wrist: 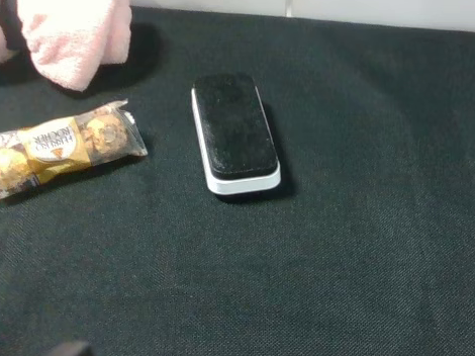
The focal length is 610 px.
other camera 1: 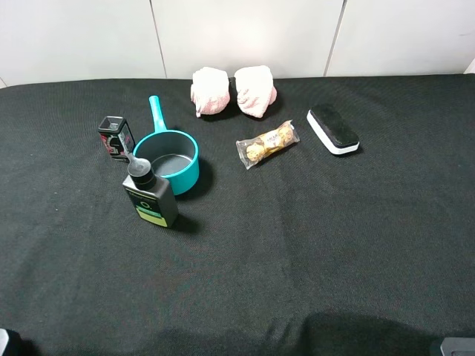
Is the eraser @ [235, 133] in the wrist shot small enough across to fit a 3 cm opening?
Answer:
nope
